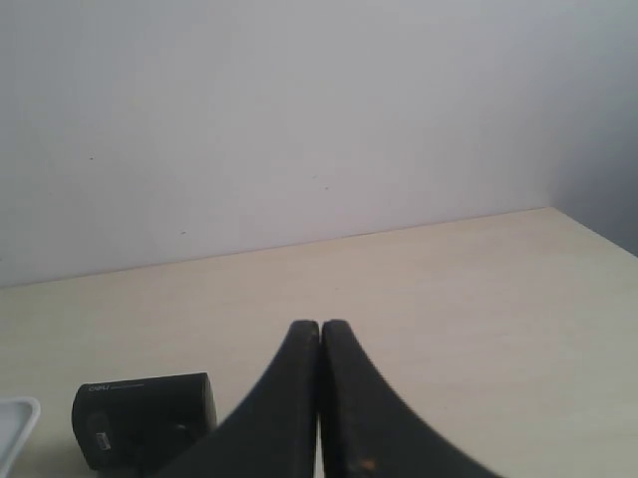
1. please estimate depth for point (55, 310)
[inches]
24.6in
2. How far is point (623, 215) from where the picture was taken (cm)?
76.7cm
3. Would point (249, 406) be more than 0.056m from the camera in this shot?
yes
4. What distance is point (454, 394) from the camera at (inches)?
16.3in
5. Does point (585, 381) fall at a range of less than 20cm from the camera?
no
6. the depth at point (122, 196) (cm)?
66.7cm
